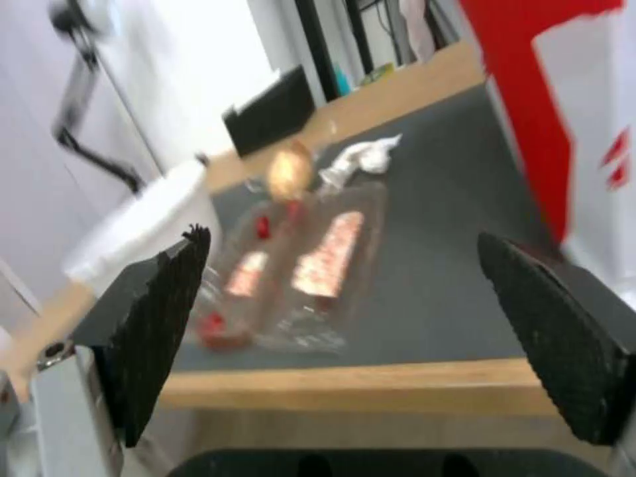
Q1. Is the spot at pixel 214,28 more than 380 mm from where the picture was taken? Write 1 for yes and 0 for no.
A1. 1

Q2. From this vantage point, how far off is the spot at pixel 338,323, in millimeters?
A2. 297 mm.

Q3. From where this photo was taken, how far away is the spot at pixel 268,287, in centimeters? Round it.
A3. 37 cm.

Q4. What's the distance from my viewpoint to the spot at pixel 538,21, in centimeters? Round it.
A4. 17 cm.

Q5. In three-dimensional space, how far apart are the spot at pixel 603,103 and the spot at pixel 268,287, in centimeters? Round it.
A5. 31 cm.

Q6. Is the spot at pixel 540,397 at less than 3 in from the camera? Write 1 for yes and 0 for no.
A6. 0

